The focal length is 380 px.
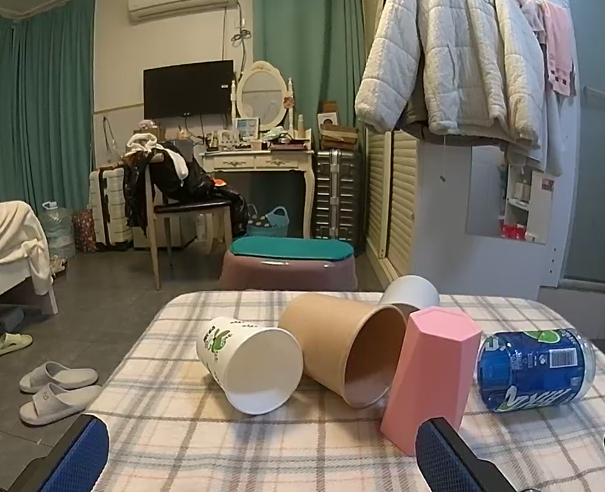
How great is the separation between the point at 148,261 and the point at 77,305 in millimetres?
760

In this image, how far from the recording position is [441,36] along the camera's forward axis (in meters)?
0.99

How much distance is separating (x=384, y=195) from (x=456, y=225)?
0.81m

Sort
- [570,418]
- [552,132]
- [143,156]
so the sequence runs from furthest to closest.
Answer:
1. [143,156]
2. [552,132]
3. [570,418]

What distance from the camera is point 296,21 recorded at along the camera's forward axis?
2549 mm

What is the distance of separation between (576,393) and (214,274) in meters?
2.05

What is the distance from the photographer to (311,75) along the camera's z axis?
2.65 metres

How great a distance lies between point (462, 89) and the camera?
41.51 inches

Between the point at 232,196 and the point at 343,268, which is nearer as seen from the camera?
the point at 343,268

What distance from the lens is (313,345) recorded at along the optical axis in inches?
11.50

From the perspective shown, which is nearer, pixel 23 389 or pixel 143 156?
pixel 23 389

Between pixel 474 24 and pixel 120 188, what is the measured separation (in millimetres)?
2440

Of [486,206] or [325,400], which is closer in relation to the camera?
[325,400]

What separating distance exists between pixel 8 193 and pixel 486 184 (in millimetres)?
3798

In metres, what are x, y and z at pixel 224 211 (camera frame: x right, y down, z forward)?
(-0.393, -0.180, 1.883)

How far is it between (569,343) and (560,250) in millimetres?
1424

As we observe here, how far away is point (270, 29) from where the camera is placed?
2577 millimetres

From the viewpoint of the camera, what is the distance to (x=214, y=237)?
9.099 feet

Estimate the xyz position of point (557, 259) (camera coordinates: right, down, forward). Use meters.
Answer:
(1.125, 0.005, 1.382)

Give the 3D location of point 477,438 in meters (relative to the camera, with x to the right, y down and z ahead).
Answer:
(0.146, 0.146, 0.249)

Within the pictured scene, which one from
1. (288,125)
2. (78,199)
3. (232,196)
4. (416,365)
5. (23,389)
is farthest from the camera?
(78,199)

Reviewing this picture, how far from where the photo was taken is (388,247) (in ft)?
7.01

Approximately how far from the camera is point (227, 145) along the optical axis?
257.1 cm
